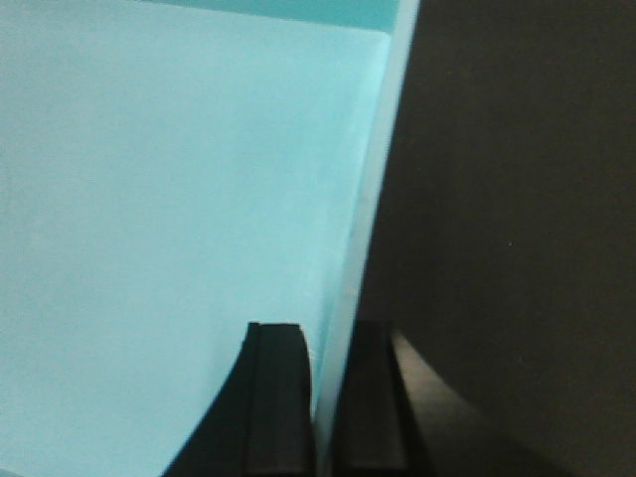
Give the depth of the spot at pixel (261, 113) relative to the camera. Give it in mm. about 216 millimeters
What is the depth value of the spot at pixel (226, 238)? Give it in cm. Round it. about 21 centimeters
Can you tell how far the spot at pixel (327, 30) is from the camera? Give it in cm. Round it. about 22 centimeters
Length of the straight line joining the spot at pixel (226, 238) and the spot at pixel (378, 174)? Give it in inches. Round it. about 4 inches
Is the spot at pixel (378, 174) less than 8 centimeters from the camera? no
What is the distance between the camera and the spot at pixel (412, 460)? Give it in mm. about 75 millimeters
